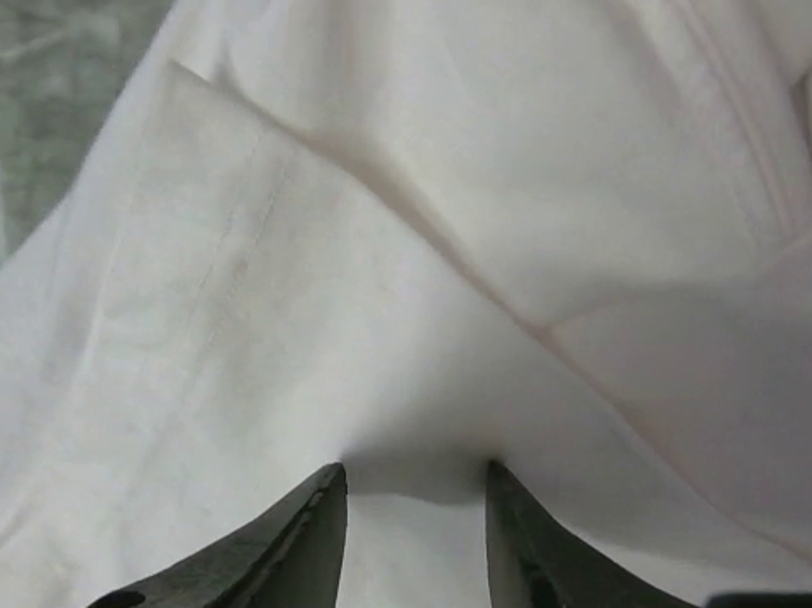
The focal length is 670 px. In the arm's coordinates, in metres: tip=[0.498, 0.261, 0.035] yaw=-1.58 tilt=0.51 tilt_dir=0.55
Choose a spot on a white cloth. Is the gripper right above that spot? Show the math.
White cloth: pixel (411, 237)
Spot straight below the gripper: (422, 465)
Error right in the image ≈ -0.002 m
Error up in the image ≈ 0.052 m
Image right, in the arm's axes = (cos(yaw), sin(yaw)) = (cos(-1.58), sin(-1.58)) = (-0.009, -1.000)
Image up, in the arm's axes = (-sin(yaw), cos(yaw)) = (1.000, -0.009)
Move = error right * image right + error up * image up = -0.002 * (-0.009, -1.000) + 0.052 * (1.000, -0.009) = (0.052, 0.002) m
Goal = tip + move = (0.498, 0.261) + (0.052, 0.002) = (0.550, 0.263) m
Length of the move = sqrt(0.052^2 + 0.002^2) = 0.052 m
Lined up (within 0.02 m)? 0.052 >= 0.02, so no
